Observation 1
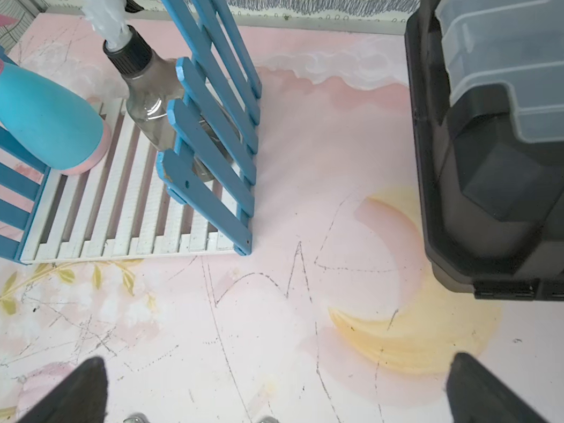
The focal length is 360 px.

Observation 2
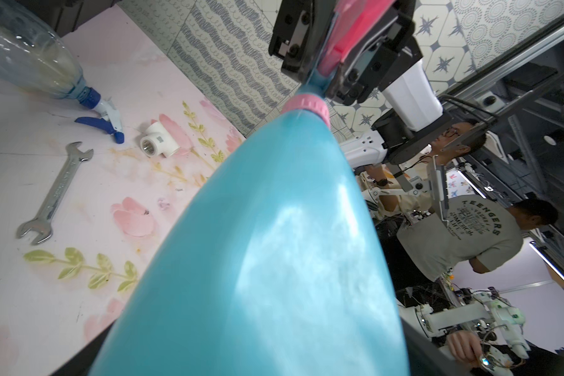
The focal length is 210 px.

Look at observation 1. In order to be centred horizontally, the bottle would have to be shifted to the right.
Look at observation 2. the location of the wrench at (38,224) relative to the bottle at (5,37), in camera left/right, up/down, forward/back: 5cm to the right, 21cm down and 1cm back
